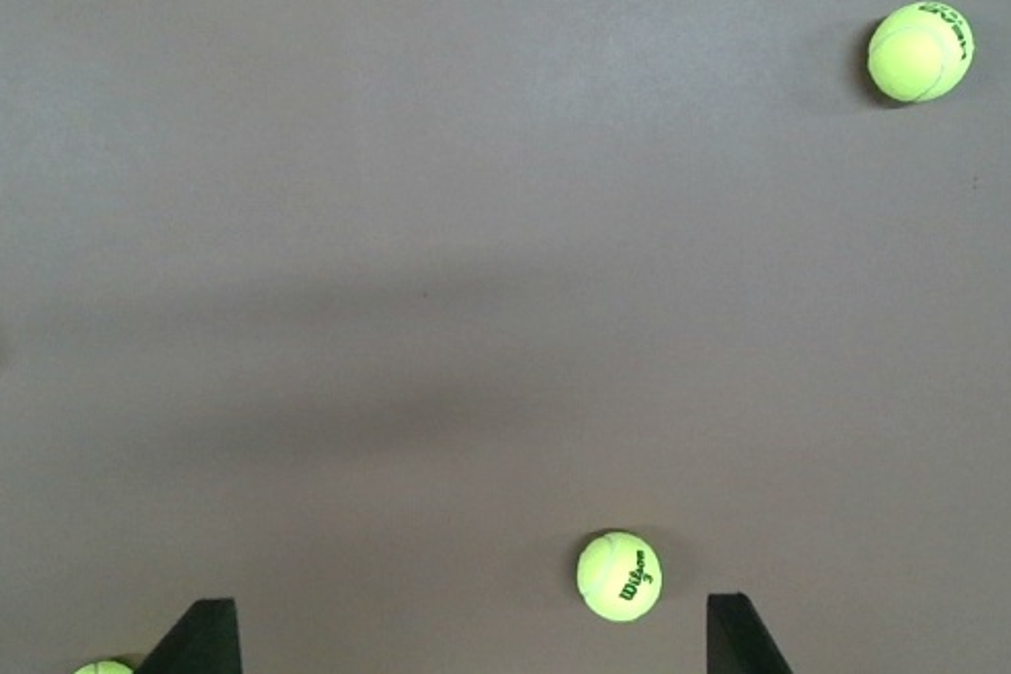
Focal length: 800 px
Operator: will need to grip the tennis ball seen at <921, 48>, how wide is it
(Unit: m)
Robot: 0.066 m
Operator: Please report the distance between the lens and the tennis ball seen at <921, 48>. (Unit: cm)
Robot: 53.7 cm
